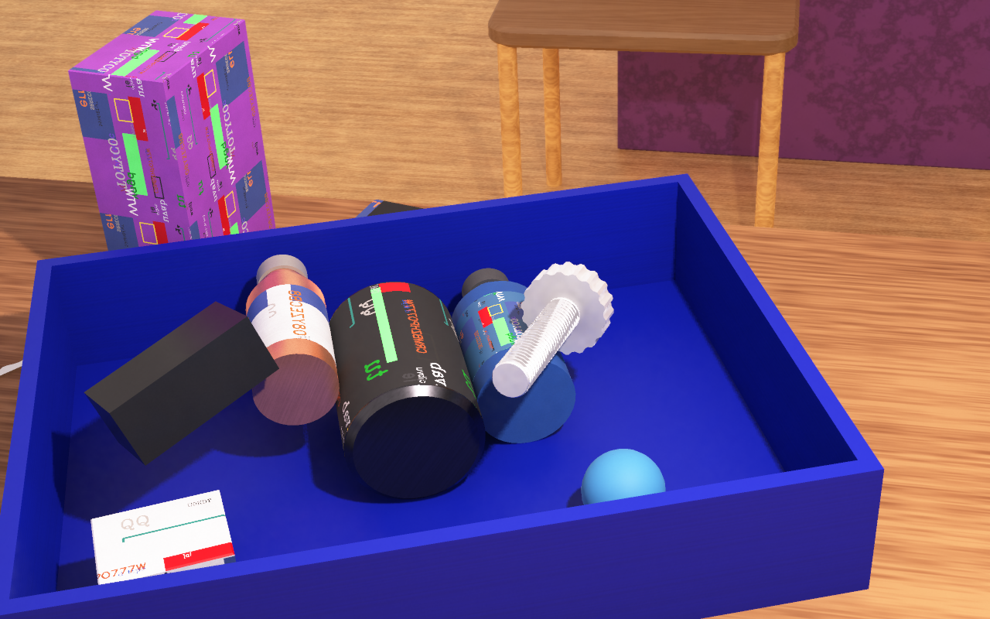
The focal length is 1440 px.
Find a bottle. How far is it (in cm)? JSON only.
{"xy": [487, 343], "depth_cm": 79.7}
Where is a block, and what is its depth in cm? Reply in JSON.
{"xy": [182, 381], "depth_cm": 70.9}
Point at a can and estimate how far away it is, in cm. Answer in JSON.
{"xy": [404, 392], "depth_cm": 72.7}
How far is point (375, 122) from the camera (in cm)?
286.9
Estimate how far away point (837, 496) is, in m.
0.664
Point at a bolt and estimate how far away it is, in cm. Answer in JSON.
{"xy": [558, 319], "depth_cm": 75.1}
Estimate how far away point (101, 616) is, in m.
0.618
